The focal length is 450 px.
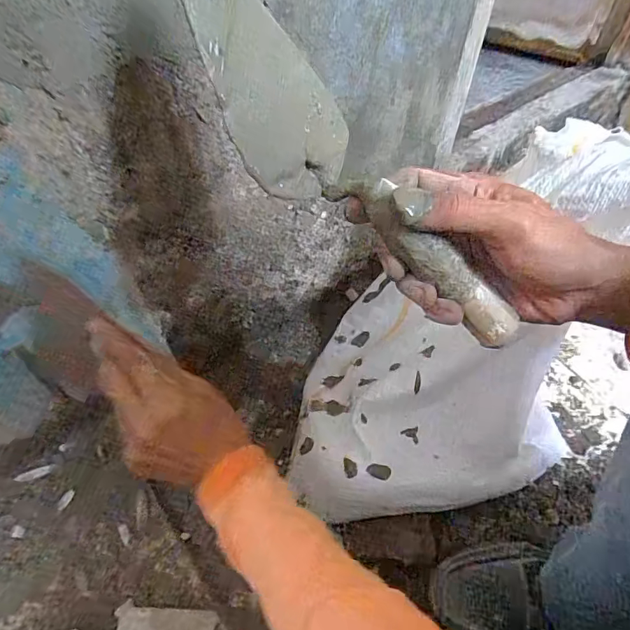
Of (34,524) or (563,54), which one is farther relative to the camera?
(563,54)

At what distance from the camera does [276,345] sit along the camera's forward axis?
0.725 meters

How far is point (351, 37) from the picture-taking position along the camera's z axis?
16.82 inches

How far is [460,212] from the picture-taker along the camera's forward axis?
250 millimetres

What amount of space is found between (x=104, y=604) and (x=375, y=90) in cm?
62.3

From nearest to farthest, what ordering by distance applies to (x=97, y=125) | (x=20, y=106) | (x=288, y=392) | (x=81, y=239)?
(x=20, y=106) < (x=97, y=125) < (x=81, y=239) < (x=288, y=392)

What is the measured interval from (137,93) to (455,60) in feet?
1.252

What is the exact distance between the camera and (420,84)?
0.537m

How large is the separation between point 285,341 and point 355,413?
22.8cm

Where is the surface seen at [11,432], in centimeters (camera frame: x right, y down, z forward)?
(-34.0, 13.2, 55.2)

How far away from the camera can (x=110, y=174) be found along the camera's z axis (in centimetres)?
38.7

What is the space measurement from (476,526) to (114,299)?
0.516 metres

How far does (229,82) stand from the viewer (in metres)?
0.254

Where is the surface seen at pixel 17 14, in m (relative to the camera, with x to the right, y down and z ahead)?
(-0.176, -0.179, 0.276)

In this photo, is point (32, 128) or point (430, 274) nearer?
point (430, 274)

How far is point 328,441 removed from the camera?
0.563 meters

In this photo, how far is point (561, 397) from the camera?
70.1cm

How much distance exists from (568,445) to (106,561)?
0.609m

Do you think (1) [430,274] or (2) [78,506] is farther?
(2) [78,506]

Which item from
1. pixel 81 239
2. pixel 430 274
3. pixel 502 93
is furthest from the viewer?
pixel 502 93

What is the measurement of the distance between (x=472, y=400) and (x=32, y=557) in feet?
1.734

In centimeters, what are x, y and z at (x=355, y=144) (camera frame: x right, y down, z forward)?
(5.1, -21.1, 54.8)

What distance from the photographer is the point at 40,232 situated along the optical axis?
15.37 inches
